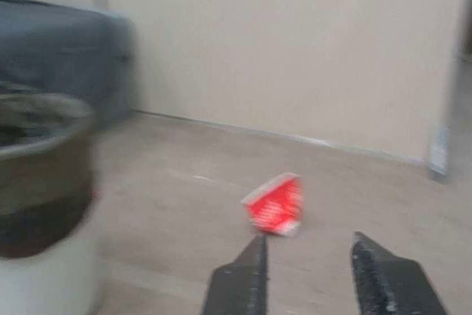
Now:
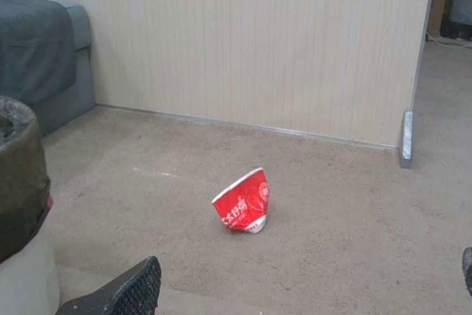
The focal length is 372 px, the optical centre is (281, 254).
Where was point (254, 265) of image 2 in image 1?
[285, 266]
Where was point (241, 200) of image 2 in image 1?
[273, 204]
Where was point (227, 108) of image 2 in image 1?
[260, 118]
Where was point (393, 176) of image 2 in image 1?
[424, 189]
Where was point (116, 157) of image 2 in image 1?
[153, 159]
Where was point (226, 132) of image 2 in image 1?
[259, 140]
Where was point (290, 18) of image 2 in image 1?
[324, 31]
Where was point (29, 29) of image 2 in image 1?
[79, 37]
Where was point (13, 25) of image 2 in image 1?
[64, 34]
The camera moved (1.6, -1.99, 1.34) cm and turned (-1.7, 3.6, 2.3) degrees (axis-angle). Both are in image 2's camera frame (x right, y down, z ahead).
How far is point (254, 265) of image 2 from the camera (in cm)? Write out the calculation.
Same point in image 1: (285, 266)
Lens distortion: small
Without the rotation = (285, 266) rotated by (1.7, -3.6, -2.3) degrees = (262, 255)
Shift in y = 255 - 265 = -10 px
Pixels from centre = 255 - 254 = 1 px
Depth = (focal length * move down - pixels from centre * move ahead) / shift = (372 * (-1.99) - 1 * 1.34) / (-10) = (-740.28 - 1.34) / (-10) = -741.62 / (-10) = 74.2 cm
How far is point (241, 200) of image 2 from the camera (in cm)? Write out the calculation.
Same point in image 1: (273, 204)
Lens distortion: small, but non-square pixels can throw off triangulation
Depth ~ 88.8 cm
